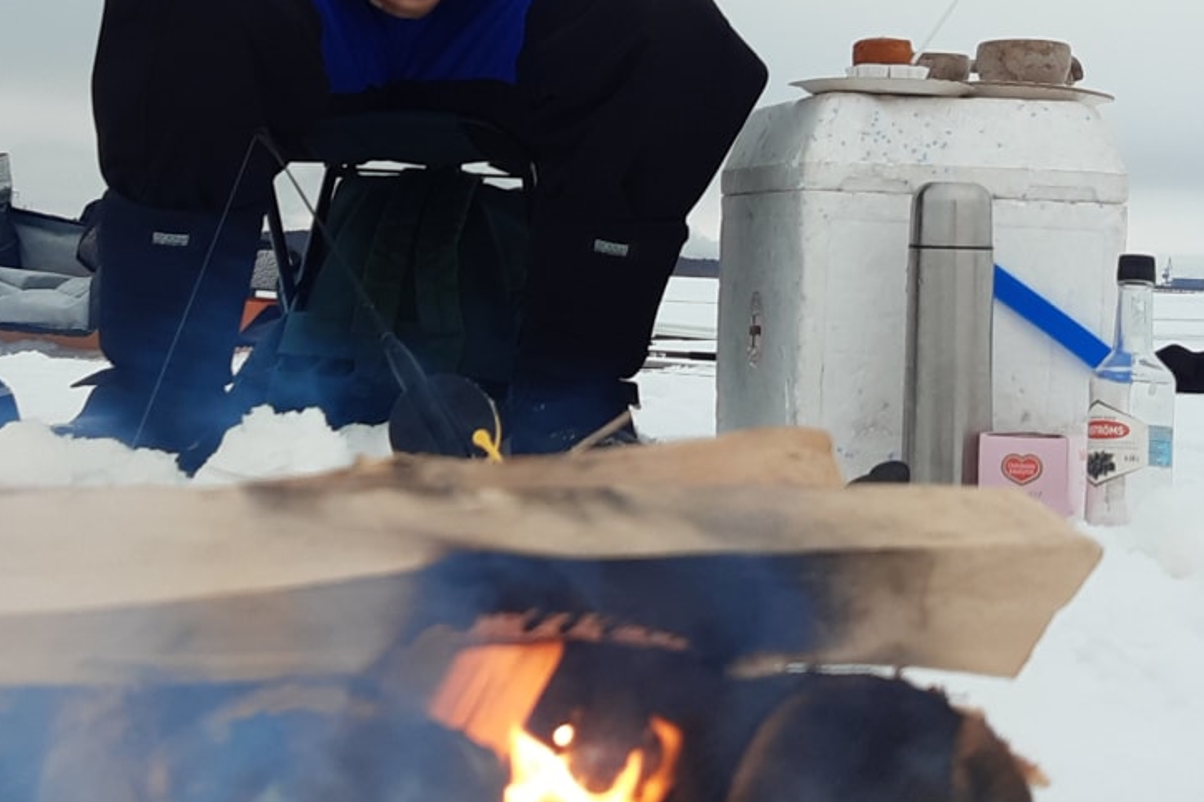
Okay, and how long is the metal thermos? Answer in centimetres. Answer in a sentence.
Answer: At full length, the metal thermos measures close to 33 cm.
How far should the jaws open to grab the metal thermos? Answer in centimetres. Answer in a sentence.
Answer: Edge to edge, the metal thermos spans 9 cm.
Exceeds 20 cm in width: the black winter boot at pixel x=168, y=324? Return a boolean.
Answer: false
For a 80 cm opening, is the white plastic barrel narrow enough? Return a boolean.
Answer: true
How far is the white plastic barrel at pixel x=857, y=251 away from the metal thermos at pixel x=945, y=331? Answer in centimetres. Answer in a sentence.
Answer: The direct distance between the white plastic barrel at pixel x=857, y=251 and the metal thermos at pixel x=945, y=331 works out to 14 cm.
